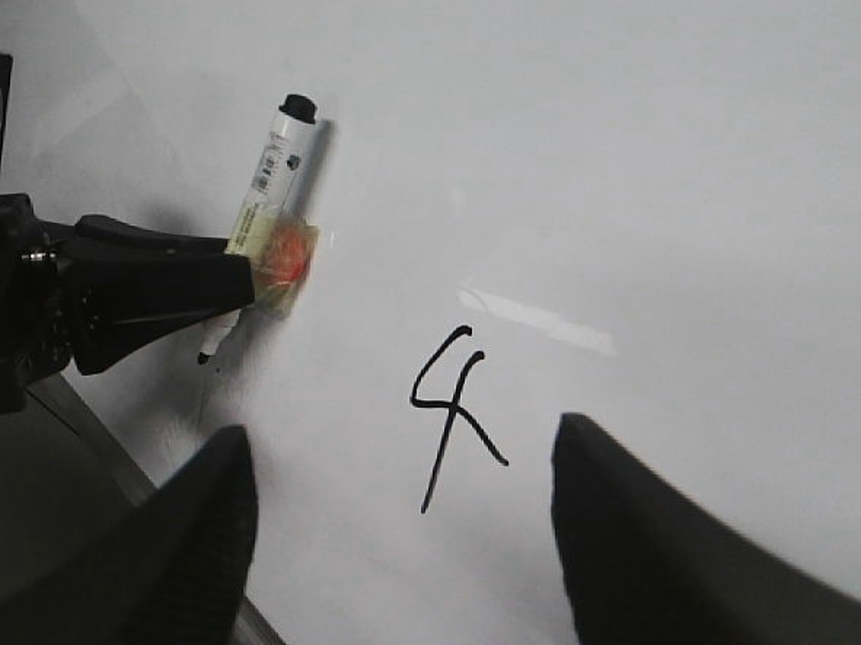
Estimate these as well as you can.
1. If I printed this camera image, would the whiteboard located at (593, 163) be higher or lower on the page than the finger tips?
higher
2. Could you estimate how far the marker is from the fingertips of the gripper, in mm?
about 203 mm
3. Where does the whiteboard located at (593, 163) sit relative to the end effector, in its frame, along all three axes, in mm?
58 mm right / 29 mm up / 112 mm forward
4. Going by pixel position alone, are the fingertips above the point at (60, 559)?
yes
